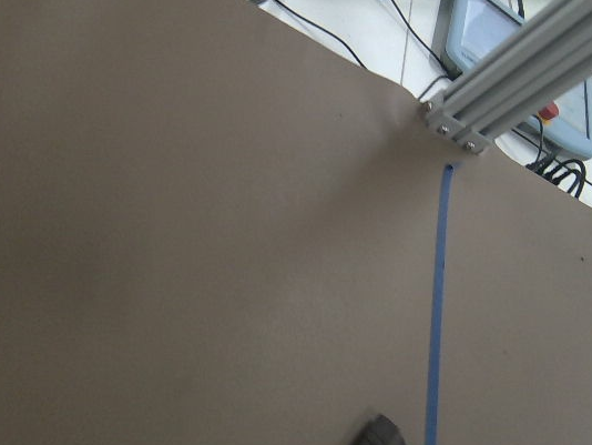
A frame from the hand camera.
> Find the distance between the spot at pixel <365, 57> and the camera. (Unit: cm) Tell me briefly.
In this image, the depth of the spot at pixel <365, 57> is roughly 65.0 cm.
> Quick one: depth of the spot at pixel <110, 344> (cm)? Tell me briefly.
The spot at pixel <110, 344> sits 27.5 cm from the camera.
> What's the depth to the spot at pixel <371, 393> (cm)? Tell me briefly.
The spot at pixel <371, 393> sits 33.9 cm from the camera.
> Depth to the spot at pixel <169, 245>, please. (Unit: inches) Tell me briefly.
The distance from the camera to the spot at pixel <169, 245> is 12.3 in.
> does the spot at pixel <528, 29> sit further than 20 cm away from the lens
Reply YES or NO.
YES
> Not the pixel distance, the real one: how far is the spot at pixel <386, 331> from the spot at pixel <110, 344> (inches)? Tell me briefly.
Between the spot at pixel <386, 331> and the spot at pixel <110, 344>, the distance is 7.3 in.
